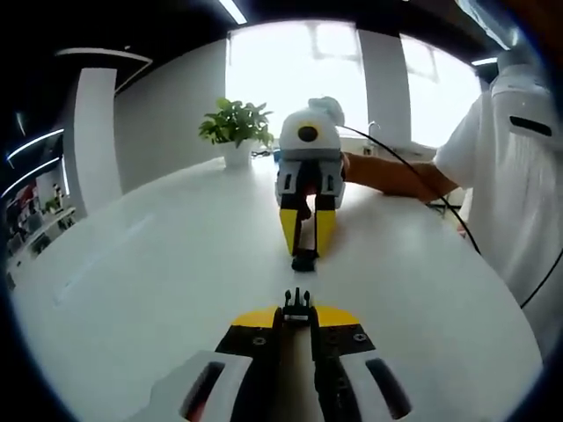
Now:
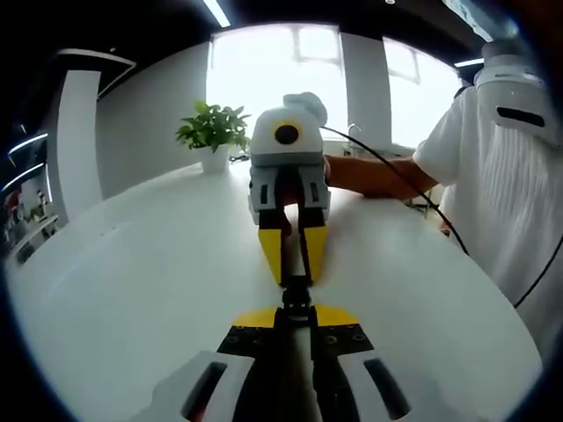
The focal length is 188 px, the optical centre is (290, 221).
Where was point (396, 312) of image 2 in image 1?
[407, 300]
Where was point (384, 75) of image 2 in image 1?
[403, 72]
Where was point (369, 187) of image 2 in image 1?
[388, 185]
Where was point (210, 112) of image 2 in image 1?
[232, 108]
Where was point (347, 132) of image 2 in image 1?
[367, 130]
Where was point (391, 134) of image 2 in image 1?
[411, 132]
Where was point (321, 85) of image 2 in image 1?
[340, 82]
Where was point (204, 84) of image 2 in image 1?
[223, 81]
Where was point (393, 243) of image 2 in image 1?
[408, 238]
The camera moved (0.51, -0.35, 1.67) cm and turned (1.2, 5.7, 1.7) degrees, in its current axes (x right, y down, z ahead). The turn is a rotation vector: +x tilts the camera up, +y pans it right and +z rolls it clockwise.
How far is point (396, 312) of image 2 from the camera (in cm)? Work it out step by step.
Same point in image 1: (407, 300)
Lens distortion: too large to triangulate
Estimated depth ≈ 11.3 cm
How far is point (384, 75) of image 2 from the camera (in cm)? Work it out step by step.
Same point in image 1: (403, 72)
Lens distortion: too large to triangulate
Estimated depth ≈ 160.2 cm
